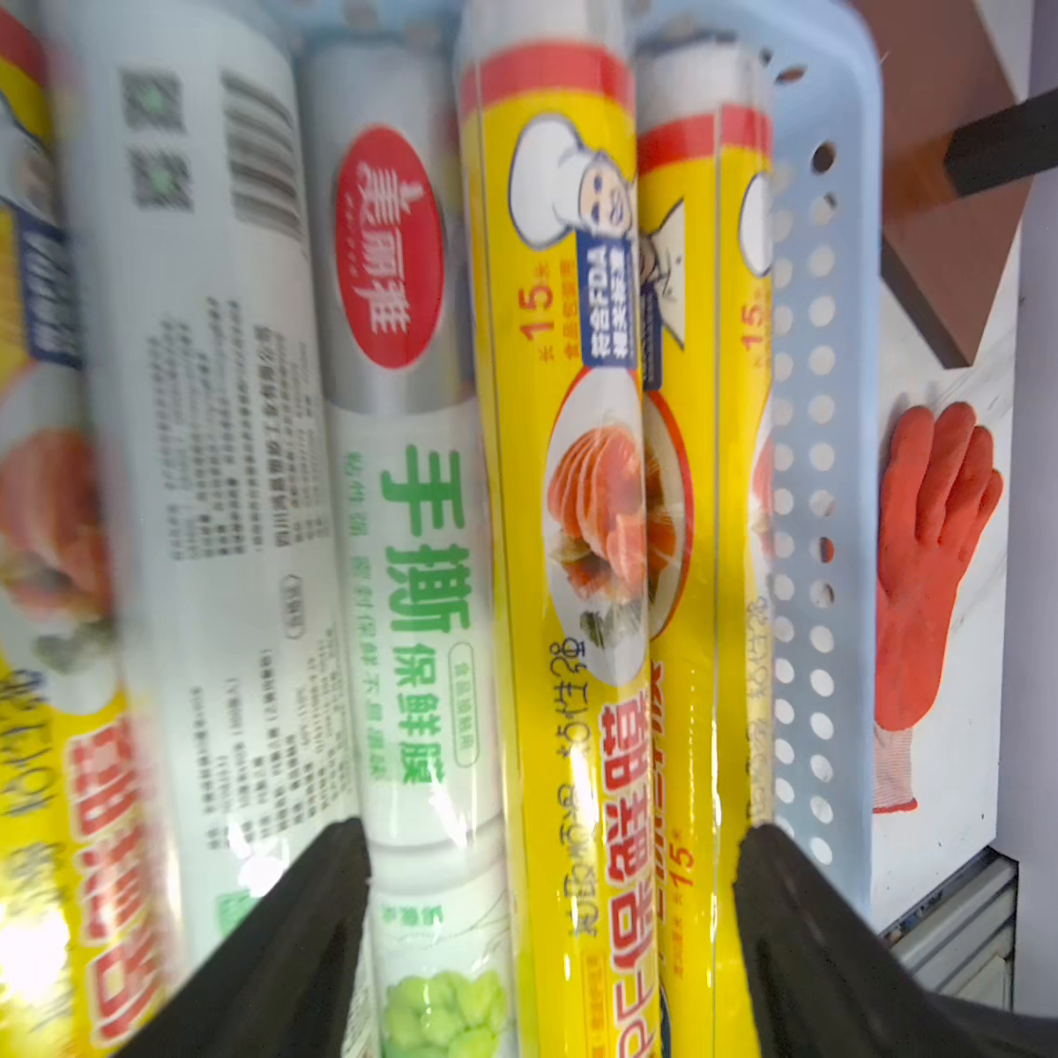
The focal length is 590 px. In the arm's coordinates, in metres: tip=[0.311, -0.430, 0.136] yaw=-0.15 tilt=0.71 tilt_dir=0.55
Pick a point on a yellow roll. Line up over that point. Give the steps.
Yellow roll: pixel (579, 550)
Where the gripper would land: (415, 722)
Offset right in the image ≈ 0.027 m
Offset up in the image ≈ 0.043 m
Image right, in the arm's axes = (cos(yaw), sin(yaw)) = (cos(-0.15), sin(-0.15)) = (0.989, -0.149)
Image up, in the arm's axes = (-sin(yaw), cos(yaw)) = (0.149, 0.989)
Move = offset right · image right + offset up · image up = 0.027 · (0.989, -0.149) + 0.043 · (0.149, 0.989) = (0.033, 0.039) m
Goal = tip + move = (0.311, -0.430) + (0.033, 0.039) = (0.344, -0.391) m
Length of the move = √(0.033² + 0.039²) = 0.051 m
Already lined up (within 0.02 m)? 0.051 ≥ 0.02, so no
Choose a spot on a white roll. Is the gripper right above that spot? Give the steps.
White roll: pixel (406, 550)
Where the gripper would land: (415, 722)
Offset right in the image ≈ -0.002 m
Offset up in the image ≈ 0.042 m
Image right, in the arm's axes = (cos(yaw), sin(yaw)) = (cos(-0.15), sin(-0.15)) = (0.989, -0.149)
Image up, in the arm's axes = (-sin(yaw), cos(yaw)) = (0.149, 0.989)
Move = offset right · image right + offset up · image up = -0.002 · (0.989, -0.149) + 0.042 · (0.149, 0.989) = (0.004, 0.042) m
Goal = tip + move = (0.311, -0.430) + (0.004, 0.042) = (0.315, -0.388) m
Length of the move = √(0.004² + 0.042²) = 0.042 m
Lined up (within 0.02 m)? 0.042 ≥ 0.02, so no
